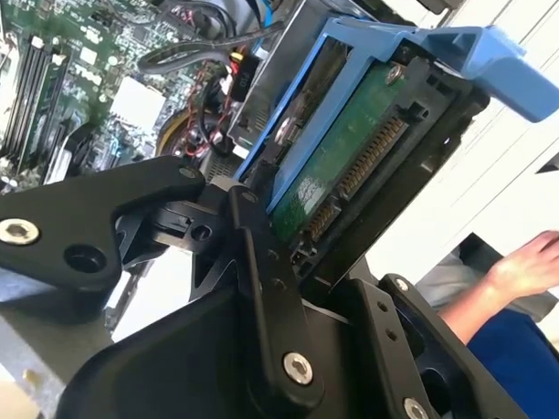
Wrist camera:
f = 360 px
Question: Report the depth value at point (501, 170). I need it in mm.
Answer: 439 millimetres.

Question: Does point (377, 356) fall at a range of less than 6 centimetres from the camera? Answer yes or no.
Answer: No.

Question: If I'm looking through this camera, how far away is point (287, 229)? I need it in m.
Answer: 0.12 metres.

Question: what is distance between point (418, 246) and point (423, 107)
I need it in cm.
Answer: 45 centimetres.

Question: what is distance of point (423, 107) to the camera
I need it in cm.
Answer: 9 centimetres.

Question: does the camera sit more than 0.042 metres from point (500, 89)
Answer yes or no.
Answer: Yes.

